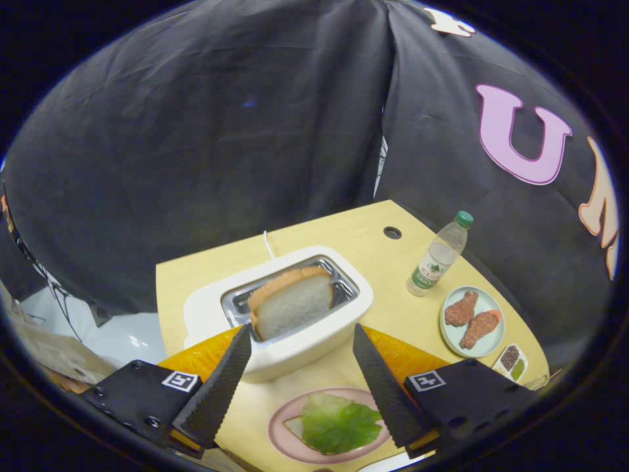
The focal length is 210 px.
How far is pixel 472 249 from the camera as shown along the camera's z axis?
570 mm

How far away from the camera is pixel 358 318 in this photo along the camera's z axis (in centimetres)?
22.1

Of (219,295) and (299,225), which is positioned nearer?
(219,295)

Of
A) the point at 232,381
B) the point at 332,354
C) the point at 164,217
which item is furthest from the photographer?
the point at 164,217

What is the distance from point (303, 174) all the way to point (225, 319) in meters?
0.663

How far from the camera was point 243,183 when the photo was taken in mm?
676

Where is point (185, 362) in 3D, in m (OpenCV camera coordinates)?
(-0.064, 0.071, 0.073)

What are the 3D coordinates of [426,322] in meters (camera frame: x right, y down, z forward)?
(0.239, 0.205, 0.375)

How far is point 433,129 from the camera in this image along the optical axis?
556 mm

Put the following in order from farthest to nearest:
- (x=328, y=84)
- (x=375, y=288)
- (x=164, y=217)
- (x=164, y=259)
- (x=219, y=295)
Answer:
(x=164, y=259)
(x=164, y=217)
(x=328, y=84)
(x=375, y=288)
(x=219, y=295)

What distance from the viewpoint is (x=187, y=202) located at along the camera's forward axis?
0.622 meters

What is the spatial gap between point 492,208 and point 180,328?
2.815 feet

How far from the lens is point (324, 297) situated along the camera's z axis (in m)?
0.220

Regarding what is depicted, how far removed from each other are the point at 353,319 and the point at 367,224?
1.481 ft

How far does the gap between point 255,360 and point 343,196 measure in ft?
2.677

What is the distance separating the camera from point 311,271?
0.199 metres

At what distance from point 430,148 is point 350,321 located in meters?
0.697

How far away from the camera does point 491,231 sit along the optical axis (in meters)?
0.490

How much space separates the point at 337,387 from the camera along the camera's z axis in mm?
246

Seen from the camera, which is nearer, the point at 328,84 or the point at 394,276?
the point at 394,276

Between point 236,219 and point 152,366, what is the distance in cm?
74.9

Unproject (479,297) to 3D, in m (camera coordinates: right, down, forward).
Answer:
(0.415, 0.170, 0.397)

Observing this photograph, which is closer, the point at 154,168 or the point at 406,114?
the point at 154,168
